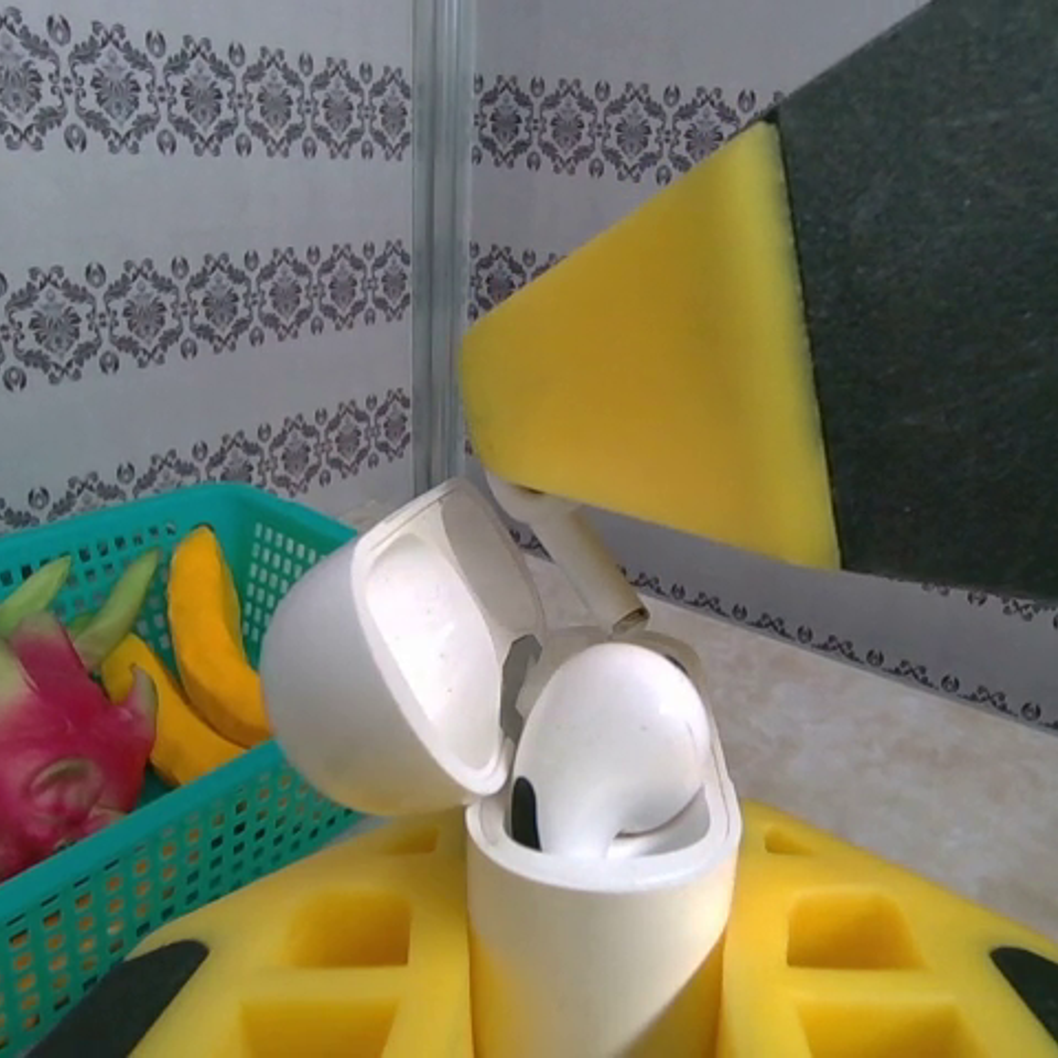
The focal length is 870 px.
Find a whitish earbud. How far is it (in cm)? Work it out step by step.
Position in the image: (616, 739)
Endpoints: (524, 735), (701, 771)
Size in pixels = sqrt((701 - 524)^2 + (771 - 735)^2) = 181 px
Actual size ≈ 1.4 cm
Depth = focal length * actual size / size in pixels = 870 * 1.4 / 181 = 6.7 cm
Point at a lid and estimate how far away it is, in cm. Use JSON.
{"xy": [386, 649], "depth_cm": 5.7}
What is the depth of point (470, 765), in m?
0.06
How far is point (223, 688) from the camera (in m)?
0.44
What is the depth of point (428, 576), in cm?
7.5
